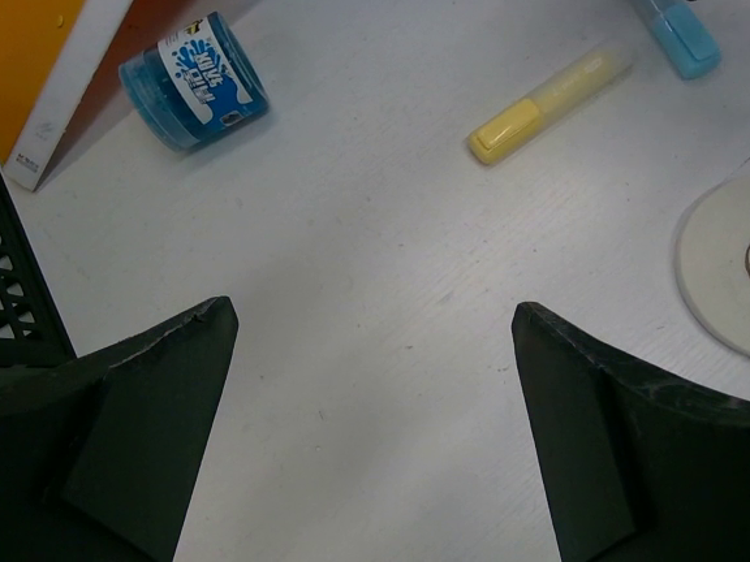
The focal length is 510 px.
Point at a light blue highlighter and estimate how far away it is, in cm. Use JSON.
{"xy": [673, 22], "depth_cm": 31.6}
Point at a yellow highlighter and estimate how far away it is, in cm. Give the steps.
Position in the image: (591, 73)
Edge pixels: (540, 85), (562, 116)
Span in pixels = √((562 − 540)² + (116 − 85)²) = 38 px
Actual span ≈ 2.4 cm
Depth = focal length × actual span ÷ span in pixels = 510 × 2.4 ÷ 38 = 32.2 cm
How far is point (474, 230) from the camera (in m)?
0.32
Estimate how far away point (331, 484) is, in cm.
29.9
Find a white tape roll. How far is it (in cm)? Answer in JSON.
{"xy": [745, 243], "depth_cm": 28.8}
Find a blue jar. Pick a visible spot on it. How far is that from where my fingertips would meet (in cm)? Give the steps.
Where the fingertips would meet: pixel (371, 312), depth ≈ 14.9 cm
Blue jar: pixel (193, 86), depth ≈ 30.7 cm
Forward = object depth − fingertip depth = 30.7 − 14.9 = 15.8 cm
Right of the fingertips ≈ -11.3 cm
Down from the fingertips ≈ -11.9 cm
Straight-line distance = √(forward² + right² + down²) = √(15.8² + (-11.3)² + (-11.9)²) = 22.8 cm
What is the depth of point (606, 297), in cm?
30.0
